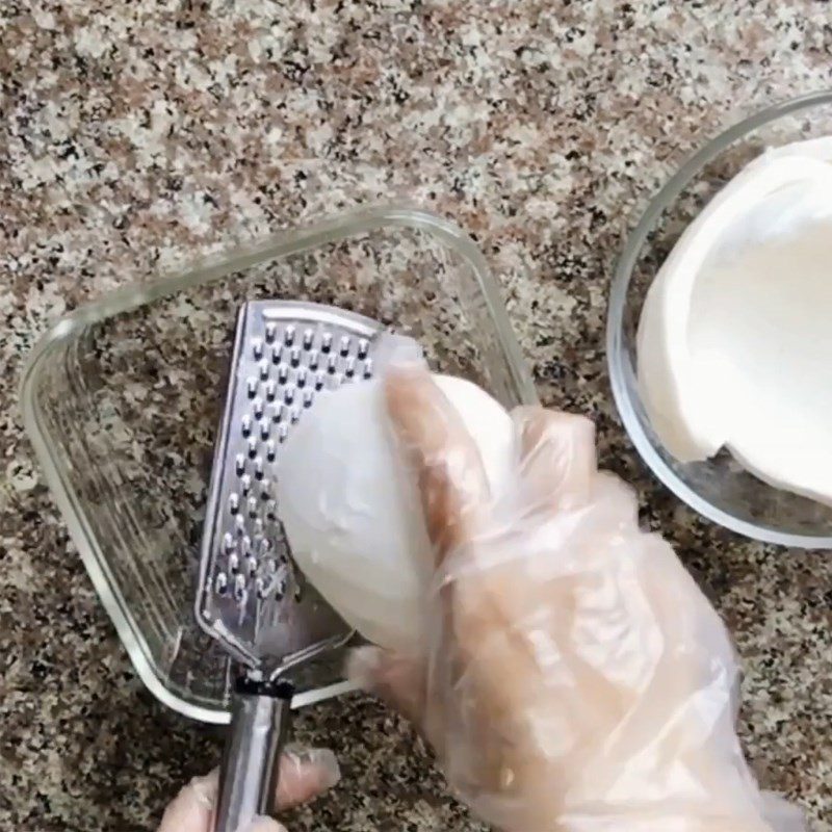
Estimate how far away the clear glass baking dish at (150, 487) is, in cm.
67.5
